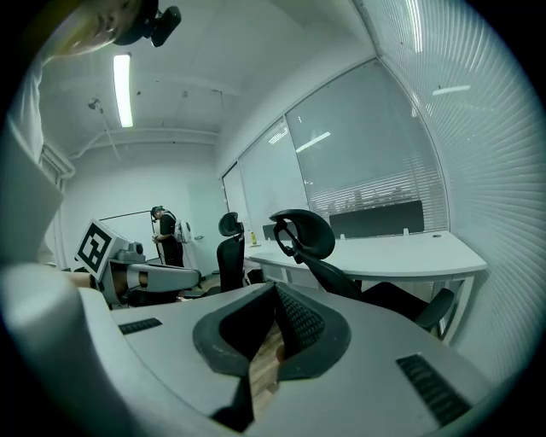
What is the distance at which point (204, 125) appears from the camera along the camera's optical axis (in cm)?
240.9

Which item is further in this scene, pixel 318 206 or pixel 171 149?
pixel 171 149

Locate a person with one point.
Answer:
(166, 235)

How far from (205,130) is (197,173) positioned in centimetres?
112.0

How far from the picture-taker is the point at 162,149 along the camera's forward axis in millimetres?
2246

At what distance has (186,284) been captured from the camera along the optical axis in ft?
0.46

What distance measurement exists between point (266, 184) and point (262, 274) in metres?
1.51

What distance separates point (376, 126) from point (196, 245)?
345.1cm

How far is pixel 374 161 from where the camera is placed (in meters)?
0.85

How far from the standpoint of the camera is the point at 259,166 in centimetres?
189.7

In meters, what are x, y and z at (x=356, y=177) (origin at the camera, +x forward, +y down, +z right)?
(0.990, -0.375, 0.712)

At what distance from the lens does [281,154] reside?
1555 millimetres

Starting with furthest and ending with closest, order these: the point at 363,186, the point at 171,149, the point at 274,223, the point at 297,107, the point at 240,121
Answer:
the point at 171,149
the point at 240,121
the point at 274,223
the point at 297,107
the point at 363,186

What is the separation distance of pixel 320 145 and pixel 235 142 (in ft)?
6.09

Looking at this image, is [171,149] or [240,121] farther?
[171,149]

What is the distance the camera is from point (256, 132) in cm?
182.9

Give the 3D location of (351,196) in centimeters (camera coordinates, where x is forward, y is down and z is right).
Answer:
(104.8, -20.7, 69.1)

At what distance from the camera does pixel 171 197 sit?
2.37 m
